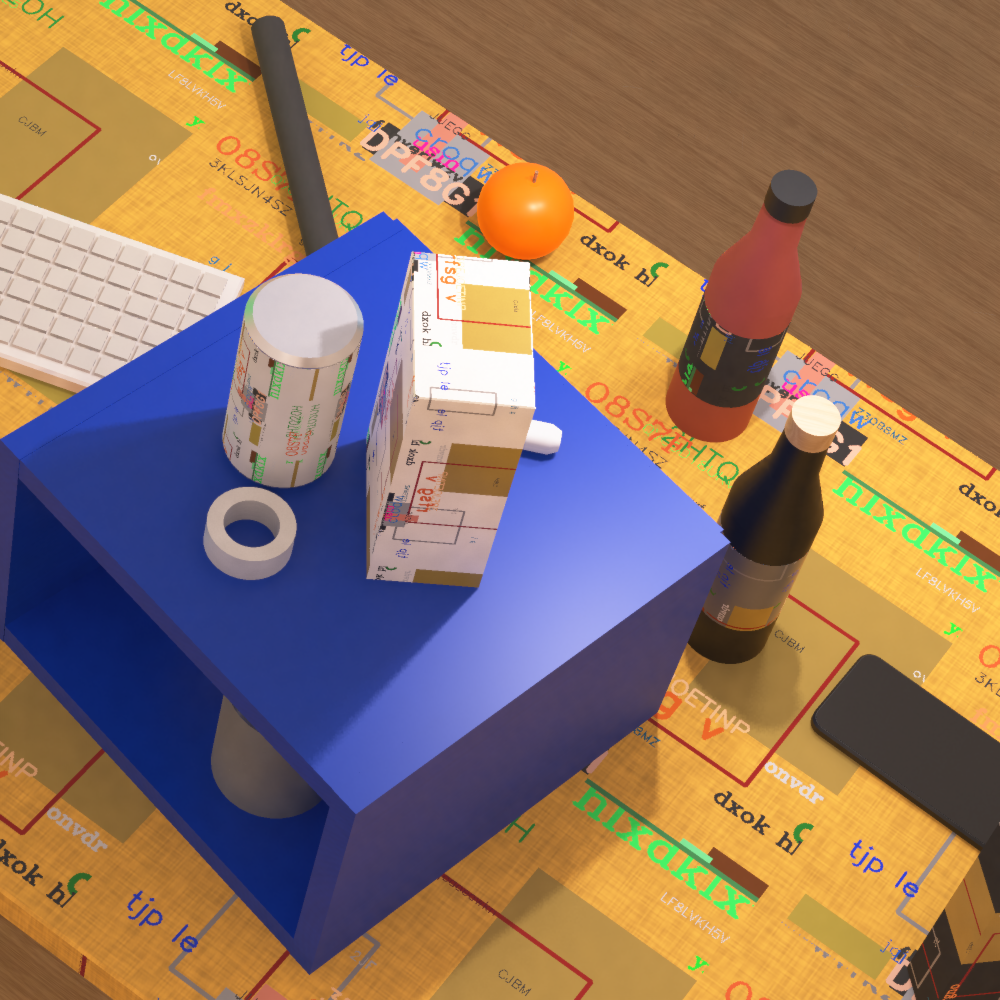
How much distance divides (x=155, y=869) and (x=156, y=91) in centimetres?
62.3

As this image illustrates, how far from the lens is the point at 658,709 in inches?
76.31

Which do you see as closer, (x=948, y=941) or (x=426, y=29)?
(x=948, y=941)

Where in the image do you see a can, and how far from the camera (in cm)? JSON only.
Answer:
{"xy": [291, 380], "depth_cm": 166.4}

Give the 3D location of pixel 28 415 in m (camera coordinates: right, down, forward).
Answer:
(-0.308, -0.055, 1.986)

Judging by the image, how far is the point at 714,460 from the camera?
2.07 m

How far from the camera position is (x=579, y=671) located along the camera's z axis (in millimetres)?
1750

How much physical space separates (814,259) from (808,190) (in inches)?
55.01

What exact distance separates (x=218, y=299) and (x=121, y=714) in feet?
1.09

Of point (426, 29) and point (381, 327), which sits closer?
point (381, 327)

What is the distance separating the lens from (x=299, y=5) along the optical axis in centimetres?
337.6

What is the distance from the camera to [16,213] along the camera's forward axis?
6.769 ft

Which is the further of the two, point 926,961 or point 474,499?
point 926,961

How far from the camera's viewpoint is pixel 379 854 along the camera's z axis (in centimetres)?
172.1

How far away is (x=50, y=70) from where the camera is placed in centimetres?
216.1

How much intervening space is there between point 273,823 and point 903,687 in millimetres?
432

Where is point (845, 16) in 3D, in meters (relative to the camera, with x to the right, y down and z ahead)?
(0.400, -0.559, 3.522)

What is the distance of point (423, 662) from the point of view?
1.70 m
